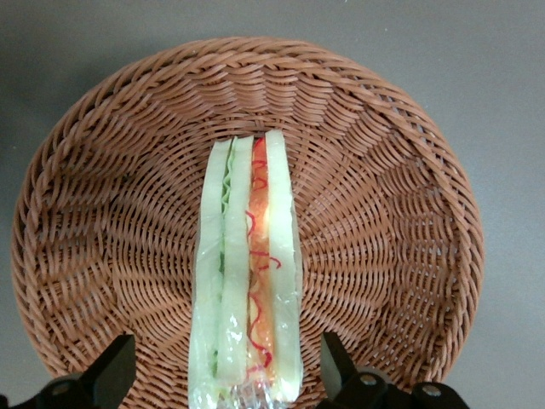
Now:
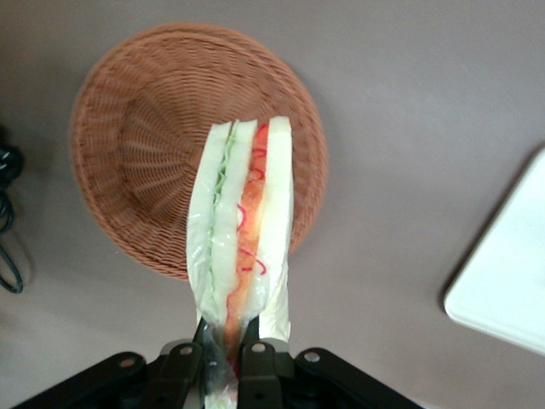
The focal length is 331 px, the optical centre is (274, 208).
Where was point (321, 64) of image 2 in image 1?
[473, 177]
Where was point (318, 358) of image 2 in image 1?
on the gripper
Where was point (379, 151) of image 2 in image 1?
[502, 315]
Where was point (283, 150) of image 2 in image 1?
moved
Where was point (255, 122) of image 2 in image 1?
moved
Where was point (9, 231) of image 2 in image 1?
out of view
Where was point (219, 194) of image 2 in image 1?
moved
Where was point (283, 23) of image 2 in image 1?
[444, 102]
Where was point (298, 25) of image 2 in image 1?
[463, 113]
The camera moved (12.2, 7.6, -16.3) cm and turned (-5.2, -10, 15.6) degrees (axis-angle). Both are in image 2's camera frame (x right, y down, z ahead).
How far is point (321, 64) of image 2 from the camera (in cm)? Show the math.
In image 1: (473, 177)
Lens distortion: small
With the camera's turn undone = (473, 177) rotated by (5.2, 10, -15.6) degrees = (543, 71)
Disparity in x = 543 - 321 = 222 px
Pixels from centre = 543 - 274 = 269 px
Depth = (focal length × move right - pixels from centre × move ahead) / disparity = (331 × 12.2 - 269 × (-16.3)) / 222 = (4038.2 - (-4384.7)) / 222 = 8422.9 / 222 = 37.9 cm
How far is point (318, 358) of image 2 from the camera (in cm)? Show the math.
In image 1: it moves with the camera, so can't triangulate
Depth by eye ≈ 10.4 cm
